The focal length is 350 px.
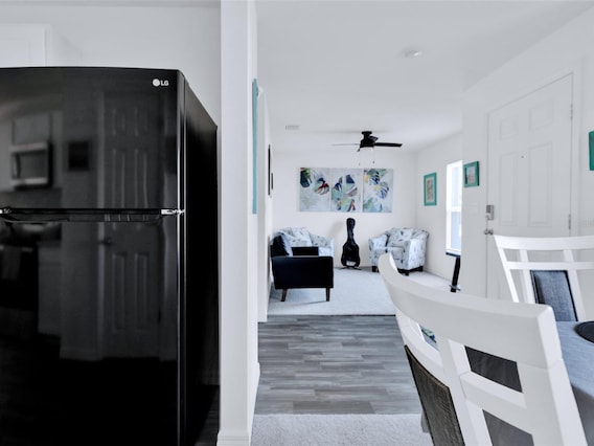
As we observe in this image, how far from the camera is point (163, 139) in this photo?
4.27 feet

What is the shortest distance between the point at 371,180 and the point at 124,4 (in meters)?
6.08

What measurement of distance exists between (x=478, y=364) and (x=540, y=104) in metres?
2.61

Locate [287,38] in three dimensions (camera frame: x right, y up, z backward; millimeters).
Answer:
(-74, 1333, -2556)

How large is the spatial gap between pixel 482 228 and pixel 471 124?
109 cm

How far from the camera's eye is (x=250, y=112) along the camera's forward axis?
5.97ft

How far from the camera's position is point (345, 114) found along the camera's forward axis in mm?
4588

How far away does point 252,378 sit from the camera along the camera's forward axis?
1.97 m

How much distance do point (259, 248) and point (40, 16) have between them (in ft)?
8.34

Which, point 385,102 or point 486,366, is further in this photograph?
point 385,102

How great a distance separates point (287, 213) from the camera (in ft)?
24.3

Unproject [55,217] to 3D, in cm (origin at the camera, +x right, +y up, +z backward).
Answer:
(-89, 2, -127)

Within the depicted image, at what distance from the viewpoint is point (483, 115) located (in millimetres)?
3470

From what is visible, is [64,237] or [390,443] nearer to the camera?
[64,237]

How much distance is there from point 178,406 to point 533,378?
1.30 metres

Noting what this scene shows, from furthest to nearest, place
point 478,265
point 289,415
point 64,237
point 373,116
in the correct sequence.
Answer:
point 373,116 > point 478,265 > point 289,415 > point 64,237

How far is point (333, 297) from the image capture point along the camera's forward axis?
4731 mm

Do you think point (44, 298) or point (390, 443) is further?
point (390, 443)

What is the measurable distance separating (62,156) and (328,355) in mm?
2326

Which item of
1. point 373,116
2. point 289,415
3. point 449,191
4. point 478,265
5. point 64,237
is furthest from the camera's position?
point 449,191

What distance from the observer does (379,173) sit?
24.7 feet

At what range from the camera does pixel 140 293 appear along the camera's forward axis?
1.30 meters

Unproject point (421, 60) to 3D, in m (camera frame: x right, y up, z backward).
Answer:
(1.03, 1.35, -2.98)
